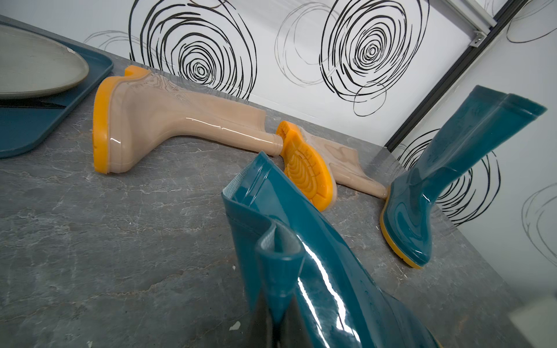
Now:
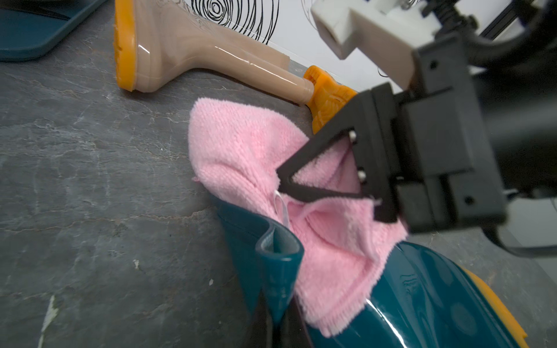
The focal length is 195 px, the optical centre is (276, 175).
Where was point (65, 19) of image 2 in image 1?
[61, 108]
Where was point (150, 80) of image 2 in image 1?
[121, 165]
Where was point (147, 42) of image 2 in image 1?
[119, 133]
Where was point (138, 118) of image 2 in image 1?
[113, 194]
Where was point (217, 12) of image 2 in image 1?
[202, 74]
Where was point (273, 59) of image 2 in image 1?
[249, 116]
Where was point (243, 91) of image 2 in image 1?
[218, 150]
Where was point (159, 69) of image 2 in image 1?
[130, 155]
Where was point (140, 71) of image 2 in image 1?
[112, 161]
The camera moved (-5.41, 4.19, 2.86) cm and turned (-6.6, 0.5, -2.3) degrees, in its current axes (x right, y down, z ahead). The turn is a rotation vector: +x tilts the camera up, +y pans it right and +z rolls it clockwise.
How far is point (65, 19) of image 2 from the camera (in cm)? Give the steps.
In image 1: (61, 108)
Lens distortion: small, but non-square pixels can throw off triangulation
Depth ≈ 23.3 cm
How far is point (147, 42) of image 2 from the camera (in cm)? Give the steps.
In image 1: (119, 133)
Lens distortion: small, but non-square pixels can throw off triangulation
Depth ≈ 17.3 cm
